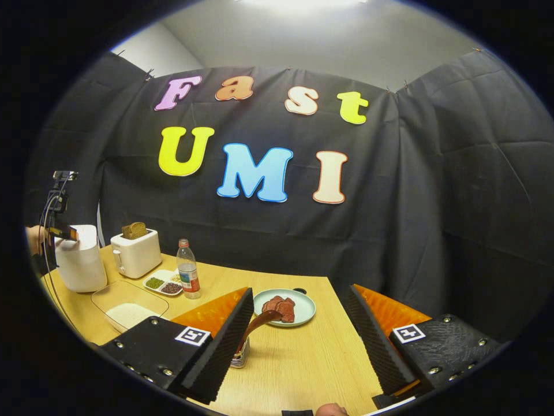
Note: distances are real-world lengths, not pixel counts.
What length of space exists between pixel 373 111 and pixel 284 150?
23.87 inches

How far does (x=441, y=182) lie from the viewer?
0.53 meters

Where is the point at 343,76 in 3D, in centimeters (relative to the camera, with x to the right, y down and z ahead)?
(38.1, -95.9, 83.4)

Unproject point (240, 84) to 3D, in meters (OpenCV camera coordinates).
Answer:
(-0.241, -0.817, 0.844)

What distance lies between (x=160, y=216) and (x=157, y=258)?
0.33 meters

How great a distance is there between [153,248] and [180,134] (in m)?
0.68

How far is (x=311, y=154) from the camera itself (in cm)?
85.7

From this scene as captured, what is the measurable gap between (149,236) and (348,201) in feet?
2.98

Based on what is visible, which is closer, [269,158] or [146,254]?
[146,254]

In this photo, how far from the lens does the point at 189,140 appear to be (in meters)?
0.86

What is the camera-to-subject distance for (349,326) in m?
0.39

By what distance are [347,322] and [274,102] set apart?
3.714ft

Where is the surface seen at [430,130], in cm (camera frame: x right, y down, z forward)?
(72.3, -44.2, 58.6)

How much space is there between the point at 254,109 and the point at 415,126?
87.1 centimetres

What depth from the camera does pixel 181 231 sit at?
0.89 meters

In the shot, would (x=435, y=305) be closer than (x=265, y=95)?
Yes

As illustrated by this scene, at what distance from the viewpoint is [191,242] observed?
0.89 metres

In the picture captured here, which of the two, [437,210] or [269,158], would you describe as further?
[269,158]

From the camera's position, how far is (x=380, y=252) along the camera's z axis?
78.9 cm

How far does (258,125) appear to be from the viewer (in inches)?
33.80

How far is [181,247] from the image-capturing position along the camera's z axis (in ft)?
1.57
